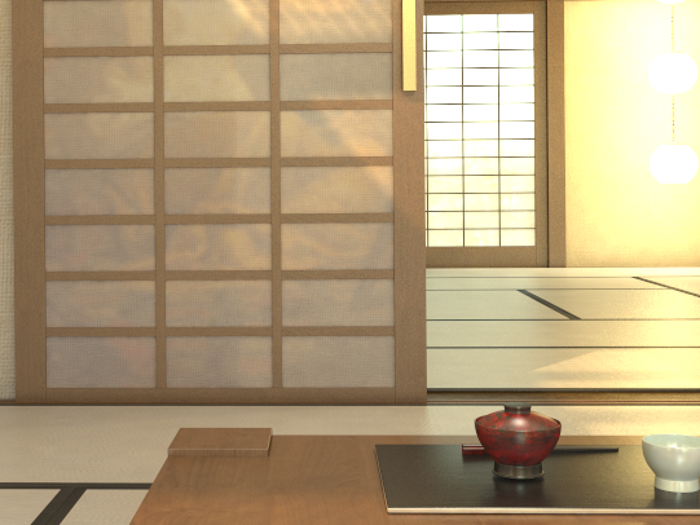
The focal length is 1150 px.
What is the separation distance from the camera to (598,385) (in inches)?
158

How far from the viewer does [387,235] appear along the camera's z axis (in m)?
3.67

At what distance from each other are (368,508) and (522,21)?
8779mm

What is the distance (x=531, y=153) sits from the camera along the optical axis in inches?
382

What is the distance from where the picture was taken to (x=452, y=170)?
969 cm

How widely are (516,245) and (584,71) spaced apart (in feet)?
5.08

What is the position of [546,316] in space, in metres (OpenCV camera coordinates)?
(1.02, 0.28, 6.10)

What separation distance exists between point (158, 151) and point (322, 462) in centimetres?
232

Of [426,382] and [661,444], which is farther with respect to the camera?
[426,382]

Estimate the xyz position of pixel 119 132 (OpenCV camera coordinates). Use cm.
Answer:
(-74, -42, 363)

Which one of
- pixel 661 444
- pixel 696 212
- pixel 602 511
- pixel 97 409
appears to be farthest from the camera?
pixel 696 212

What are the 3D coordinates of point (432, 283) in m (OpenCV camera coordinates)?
(0.57, 0.14, 8.10)

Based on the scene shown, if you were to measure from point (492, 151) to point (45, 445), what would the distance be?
23.2 ft

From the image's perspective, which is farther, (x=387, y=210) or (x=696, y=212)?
(x=696, y=212)

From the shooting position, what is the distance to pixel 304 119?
364 centimetres

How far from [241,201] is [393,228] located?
494mm

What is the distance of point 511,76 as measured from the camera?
9.65 meters

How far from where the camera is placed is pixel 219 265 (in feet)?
12.0

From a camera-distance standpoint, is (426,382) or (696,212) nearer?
(426,382)

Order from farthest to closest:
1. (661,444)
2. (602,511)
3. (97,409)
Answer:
1. (97,409)
2. (661,444)
3. (602,511)

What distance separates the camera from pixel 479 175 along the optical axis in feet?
31.8

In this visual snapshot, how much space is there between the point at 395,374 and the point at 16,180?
1364mm

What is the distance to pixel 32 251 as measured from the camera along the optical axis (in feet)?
11.9
